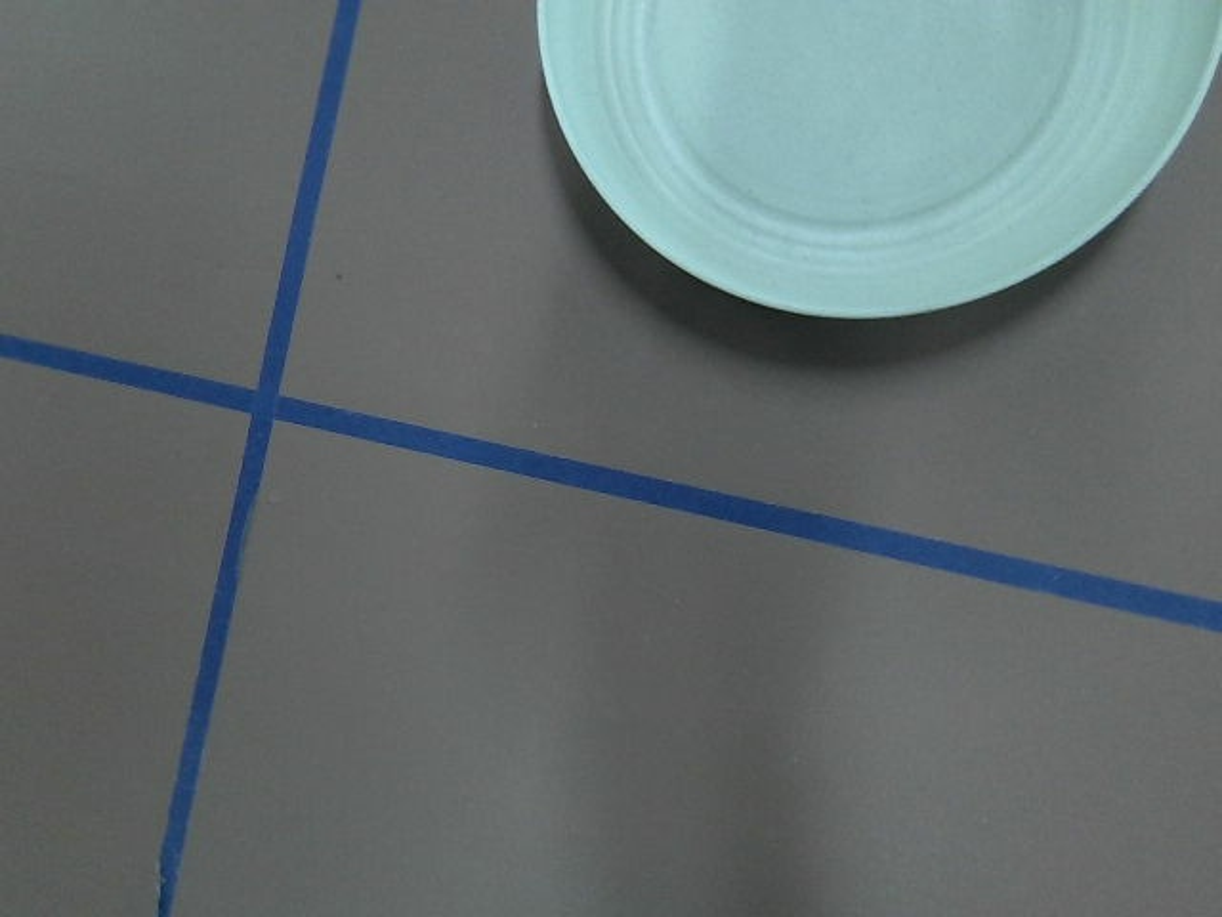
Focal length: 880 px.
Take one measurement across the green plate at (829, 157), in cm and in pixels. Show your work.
Physical span ≈ 19.3 cm
Edge pixels: (577, 158), (1167, 158)
Apparent span = 1167 - 577 = 590 px
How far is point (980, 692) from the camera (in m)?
0.319
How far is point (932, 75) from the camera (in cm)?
31.8
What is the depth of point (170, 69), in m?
0.378
